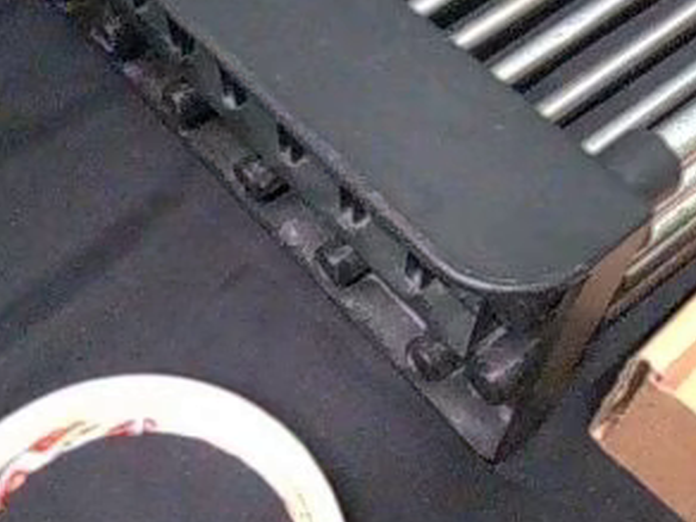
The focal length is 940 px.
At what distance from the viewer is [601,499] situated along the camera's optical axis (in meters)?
0.202

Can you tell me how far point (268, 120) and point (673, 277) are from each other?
0.103 m

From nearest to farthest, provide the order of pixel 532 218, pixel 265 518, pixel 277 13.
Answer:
pixel 532 218 → pixel 277 13 → pixel 265 518

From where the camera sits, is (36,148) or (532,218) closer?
(532,218)

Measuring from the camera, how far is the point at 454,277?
0.422 feet

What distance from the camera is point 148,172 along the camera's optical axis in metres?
0.249

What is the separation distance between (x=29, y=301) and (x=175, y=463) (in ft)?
0.190

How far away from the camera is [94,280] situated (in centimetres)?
23.1

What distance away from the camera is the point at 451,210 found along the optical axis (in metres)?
0.134

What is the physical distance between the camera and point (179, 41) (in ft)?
0.784

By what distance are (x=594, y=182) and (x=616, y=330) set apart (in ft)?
0.309

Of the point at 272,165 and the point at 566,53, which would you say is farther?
the point at 566,53

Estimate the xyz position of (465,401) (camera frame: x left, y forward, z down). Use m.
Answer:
(-0.026, 0.206, 0.031)

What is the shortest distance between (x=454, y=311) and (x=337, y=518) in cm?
5.0

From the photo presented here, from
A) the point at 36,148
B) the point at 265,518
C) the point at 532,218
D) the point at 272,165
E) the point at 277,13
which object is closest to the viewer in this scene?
the point at 532,218

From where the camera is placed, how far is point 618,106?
25.4cm

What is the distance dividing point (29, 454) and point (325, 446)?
65 millimetres

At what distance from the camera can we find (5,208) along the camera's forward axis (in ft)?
0.796

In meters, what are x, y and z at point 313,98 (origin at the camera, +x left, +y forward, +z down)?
(0.005, 0.145, -0.024)

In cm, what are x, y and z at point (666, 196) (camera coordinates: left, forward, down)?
(-5.0, 15.1, -1.0)

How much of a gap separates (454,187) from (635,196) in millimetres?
25

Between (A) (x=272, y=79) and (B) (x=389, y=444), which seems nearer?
(A) (x=272, y=79)

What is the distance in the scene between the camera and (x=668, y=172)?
15.0 centimetres
